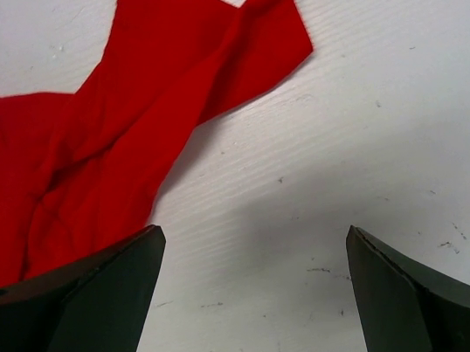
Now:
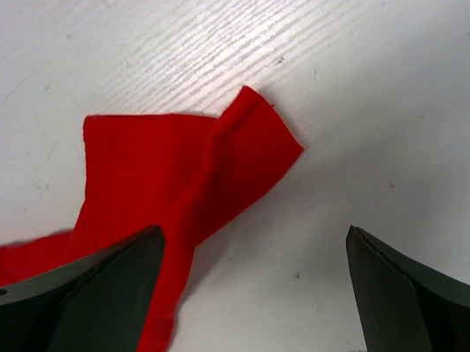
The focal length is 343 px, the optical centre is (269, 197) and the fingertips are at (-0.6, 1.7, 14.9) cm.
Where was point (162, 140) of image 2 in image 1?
[190, 16]
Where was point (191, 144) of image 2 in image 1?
[215, 23]
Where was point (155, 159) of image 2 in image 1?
[179, 33]
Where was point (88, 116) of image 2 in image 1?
out of view
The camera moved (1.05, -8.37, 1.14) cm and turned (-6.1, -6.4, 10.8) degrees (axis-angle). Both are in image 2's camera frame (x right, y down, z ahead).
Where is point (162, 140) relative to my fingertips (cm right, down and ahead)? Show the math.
Same point in image 1: (190, 16)
Lens distortion: small
Corrected for the turn = (190, 16) rotated by (6.1, 6.4, -10.8) degrees = (189, -12)
Disparity in y = -12 − 140 = -152 px
Pixels from centre = -12 − 197 = -209 px
Depth = (focal length × move down − pixels from centre × move ahead) / disparity = (343 × (-8.37) − (-209) × 1.14) / (-152) = (-2870.91 − (-238.26)) / (-152) = -2632.65 / (-152) = 17.3 cm
Right of the camera = (x − centre x) × depth / focal length = (162 − 269) × 17.3 / 343 = -5.4 cm
Down from the camera = (y − centre y) × depth / focal length = (140 − 197) × 17.3 / 343 = -2.9 cm
From the fingertips = (right, down, depth) − fingertips = (-5.4, -2.9, 17.3) − (-0.6, 1.7, 14.9) = (-4.8, -4.6, 2.4) cm
Would the fingertips close on that exact spot? no
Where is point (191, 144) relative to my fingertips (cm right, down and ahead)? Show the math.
Same point in image 1: (215, 23)
Lens distortion: small
Corrected for the turn = (215, 23) rotated by (6.1, 6.4, -10.8) degrees = (215, -11)
Disparity in y = -11 − 144 = -155 px
Pixels from centre = -11 − 197 = -208 px
Depth = (focal length × move down − pixels from centre × move ahead) / disparity = (343 × (-8.37) − (-208) × 1.14) / (-155) = (-2870.91 − (-237.12)) / (-155) = -2633.79 / (-155) = 17.0 cm
Right of the camera = (x − centre x) × depth / focal length = (191 − 269) × 17.0 / 343 = -3.9 cm
Down from the camera = (y − centre y) × depth / focal length = (144 − 197) × 17.0 / 343 = -2.6 cm
From the fingertips = (right, down, depth) − fingertips = (-3.9, -2.6, 17.0) − (-0.6, 1.7, 14.9) = (-3.3, -4.3, 2.1) cm
Would the fingertips close on that exact spot? no
